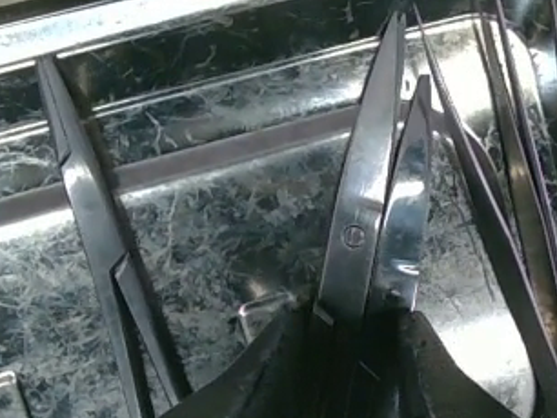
**How far back from the lens is the spot at (215, 249) (cm)? Answer in JSON.**
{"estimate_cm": 15.5}

**How far are the spot at (399, 40) and the spot at (283, 93) from each other (cm)? Answer in JSON.**
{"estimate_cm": 2.7}

**Depth estimate for the spot at (15, 233), please. (Unit: cm) Answer in JSON.**
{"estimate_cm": 15.6}

**What is the true 3D distance from the spot at (42, 49) to the spot at (465, 59) (cm)? Answer in JSON.**
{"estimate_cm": 8.7}

**In this picture, how far from the camera is the spot at (465, 59) (cm)? Answer in JSON.**
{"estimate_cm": 15.0}

**Quick check: how far is the spot at (15, 233) from the spot at (250, 151) (cm)? Answer in JSON.**
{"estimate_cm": 5.1}

**Depth to the spot at (399, 40), please. (Unit: cm) Answer in JSON.**
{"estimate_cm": 14.6}

**Could you check if the spot at (250, 151) is closer to the camera than 40 centimetres? Answer in JSON.**
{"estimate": true}

